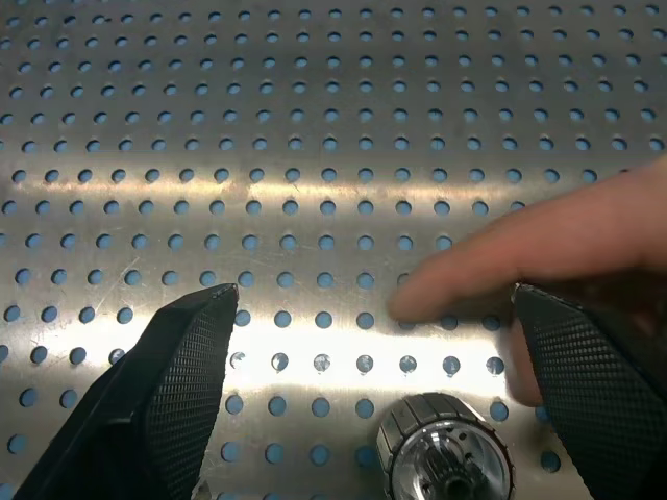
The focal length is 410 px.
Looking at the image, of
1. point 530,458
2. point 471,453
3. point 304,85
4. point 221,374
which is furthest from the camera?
point 304,85

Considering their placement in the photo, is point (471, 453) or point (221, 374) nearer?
point (221, 374)

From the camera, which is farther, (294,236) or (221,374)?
(294,236)

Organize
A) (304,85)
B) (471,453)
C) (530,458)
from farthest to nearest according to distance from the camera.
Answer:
(304,85), (530,458), (471,453)

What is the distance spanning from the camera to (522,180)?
18.4 centimetres

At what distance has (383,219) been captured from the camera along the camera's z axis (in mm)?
178

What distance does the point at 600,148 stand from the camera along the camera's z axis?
19.0 cm

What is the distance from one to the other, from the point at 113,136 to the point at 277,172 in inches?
3.31

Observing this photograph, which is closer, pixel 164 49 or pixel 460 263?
pixel 460 263

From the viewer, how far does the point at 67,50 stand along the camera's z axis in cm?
21.8

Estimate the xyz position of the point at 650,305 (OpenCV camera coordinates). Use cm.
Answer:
(10.6, 1.7, 13.3)

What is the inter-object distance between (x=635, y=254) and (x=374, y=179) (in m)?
0.103

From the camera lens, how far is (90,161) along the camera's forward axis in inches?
7.56

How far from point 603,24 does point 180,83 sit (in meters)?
0.227

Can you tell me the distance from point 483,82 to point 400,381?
15.1cm

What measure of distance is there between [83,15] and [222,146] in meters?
0.125

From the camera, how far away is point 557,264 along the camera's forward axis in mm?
116

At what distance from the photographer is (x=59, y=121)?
0.201m

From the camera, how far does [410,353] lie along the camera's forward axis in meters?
0.158

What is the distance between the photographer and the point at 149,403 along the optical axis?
2.40 inches

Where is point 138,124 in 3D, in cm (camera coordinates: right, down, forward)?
(-9.2, -6.3, 19.8)

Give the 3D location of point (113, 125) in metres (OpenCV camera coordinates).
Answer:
(-0.105, -0.063, 0.199)

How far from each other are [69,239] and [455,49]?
0.209 m
